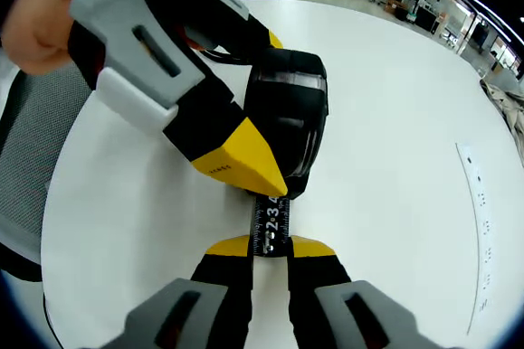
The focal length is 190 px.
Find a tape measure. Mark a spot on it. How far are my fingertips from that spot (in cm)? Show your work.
Where the fingertips would meet: pixel (277, 234), depth ~ 12.5 cm
Tape measure: pixel (270, 230), depth ~ 11.1 cm
Ahead = object depth - fingertip depth = 11.1 - 12.5 = -1.4 cm
Right of the fingertips ~ -0.5 cm
Down from the fingertips ~ -1.0 cm
Distance = sqrt(ahead**2 + right**2 + down**2) = sqrt((-1.4)**2 + (-0.5)**2 + (-1.0)**2) = 1.8 cm
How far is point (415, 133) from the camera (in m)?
0.184
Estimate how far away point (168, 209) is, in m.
0.132
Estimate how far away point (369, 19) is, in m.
0.382
